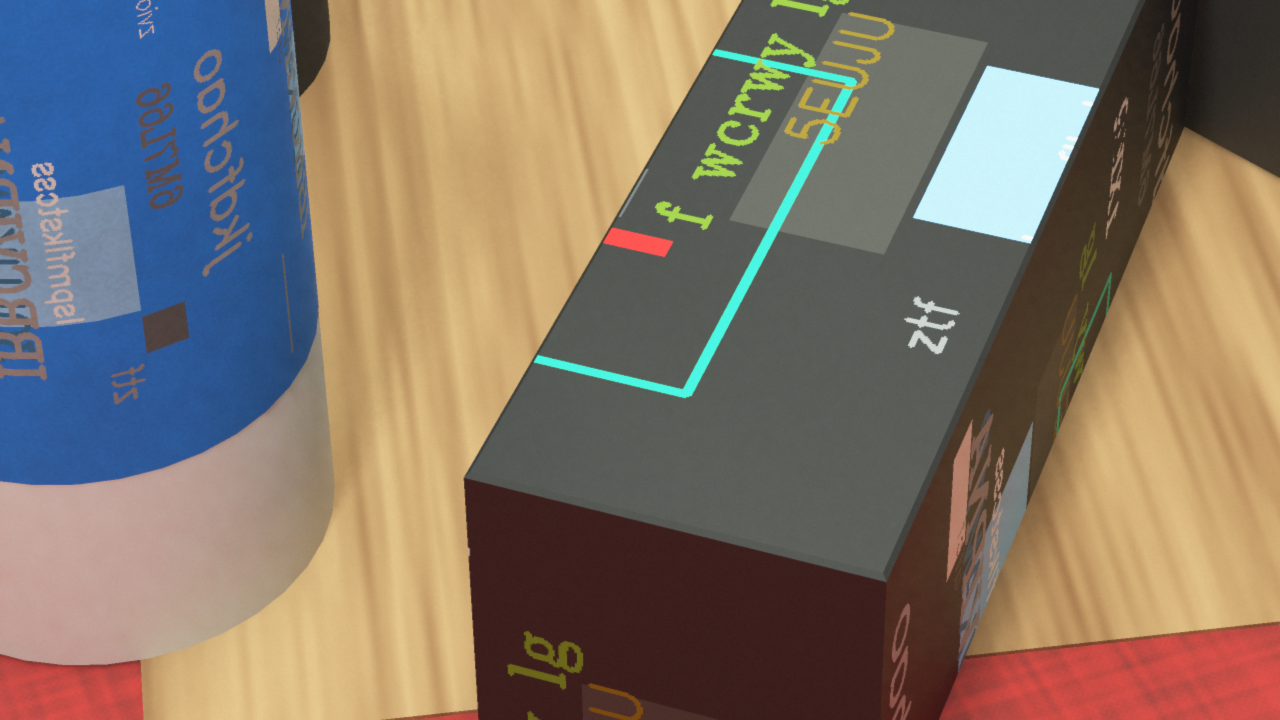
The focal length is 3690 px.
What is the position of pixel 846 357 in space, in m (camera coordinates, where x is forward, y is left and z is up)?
(0.549, -0.031, 0.000)

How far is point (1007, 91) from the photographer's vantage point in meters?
0.60

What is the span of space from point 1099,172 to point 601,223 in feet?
0.34

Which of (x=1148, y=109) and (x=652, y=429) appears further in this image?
(x=1148, y=109)

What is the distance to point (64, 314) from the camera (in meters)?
0.54

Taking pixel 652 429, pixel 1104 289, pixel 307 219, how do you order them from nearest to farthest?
pixel 652 429, pixel 307 219, pixel 1104 289

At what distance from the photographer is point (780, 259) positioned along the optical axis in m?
0.57

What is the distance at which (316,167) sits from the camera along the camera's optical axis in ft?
2.26

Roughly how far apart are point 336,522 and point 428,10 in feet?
0.47

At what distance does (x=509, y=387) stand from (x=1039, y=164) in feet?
0.36

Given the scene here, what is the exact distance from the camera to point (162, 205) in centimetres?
53.8

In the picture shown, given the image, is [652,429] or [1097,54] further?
[1097,54]

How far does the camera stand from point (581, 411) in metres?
0.54

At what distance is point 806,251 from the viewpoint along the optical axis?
0.57 meters

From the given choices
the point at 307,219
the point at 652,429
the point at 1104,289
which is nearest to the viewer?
the point at 652,429

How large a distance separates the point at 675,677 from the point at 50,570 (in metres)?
0.10

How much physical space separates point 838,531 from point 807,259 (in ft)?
0.20

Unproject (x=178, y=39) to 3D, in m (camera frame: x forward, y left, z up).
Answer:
(0.523, 0.065, 0.045)

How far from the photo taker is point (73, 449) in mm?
562

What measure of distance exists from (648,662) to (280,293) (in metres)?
0.08

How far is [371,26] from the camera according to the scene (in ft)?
2.37

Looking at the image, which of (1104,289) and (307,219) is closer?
(307,219)

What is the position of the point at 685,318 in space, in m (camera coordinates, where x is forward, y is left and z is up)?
(0.556, -0.007, 0.006)
